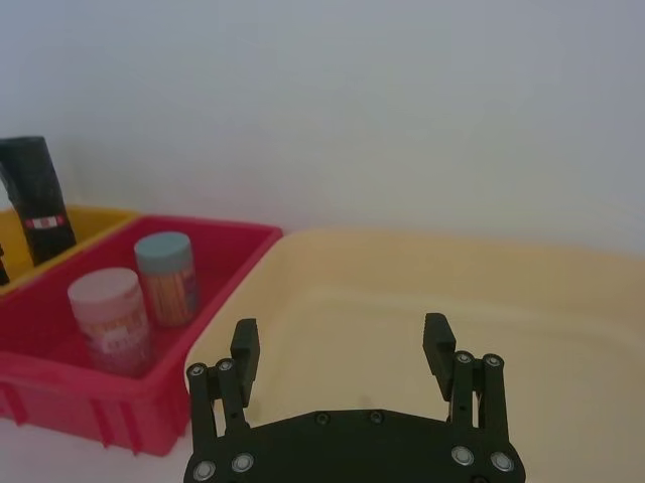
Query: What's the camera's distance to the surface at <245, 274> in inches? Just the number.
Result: 13.5
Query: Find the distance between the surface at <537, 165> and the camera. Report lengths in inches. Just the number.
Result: 13.4
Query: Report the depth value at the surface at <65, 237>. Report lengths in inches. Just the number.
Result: 17.5
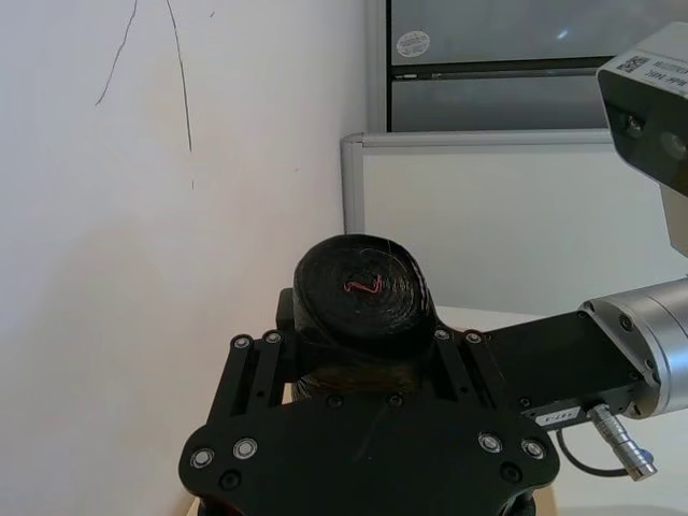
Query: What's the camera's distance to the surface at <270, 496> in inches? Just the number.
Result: 3.5
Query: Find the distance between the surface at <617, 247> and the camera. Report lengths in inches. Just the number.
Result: 27.8
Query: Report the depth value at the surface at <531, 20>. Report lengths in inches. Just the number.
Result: 32.4
